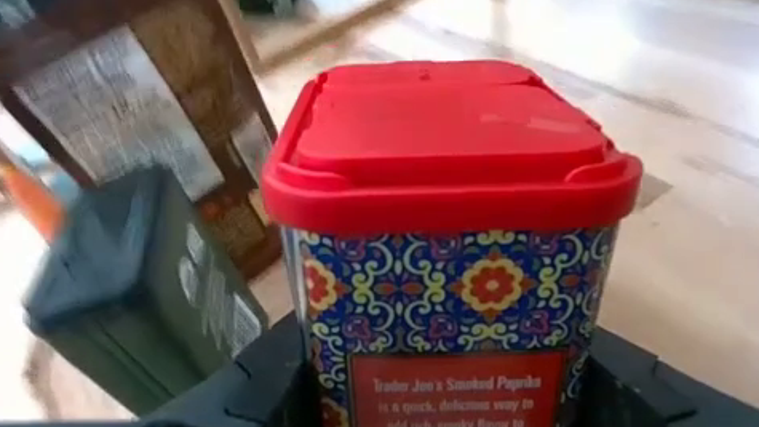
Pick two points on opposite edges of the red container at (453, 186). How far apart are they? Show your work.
Actual span ≈ 3.8 cm
Edges: (296, 291), (600, 291)
Span in the image = 600 − 296 = 304 px
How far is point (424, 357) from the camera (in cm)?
6.8
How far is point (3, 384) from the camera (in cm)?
22.4
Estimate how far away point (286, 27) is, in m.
0.445
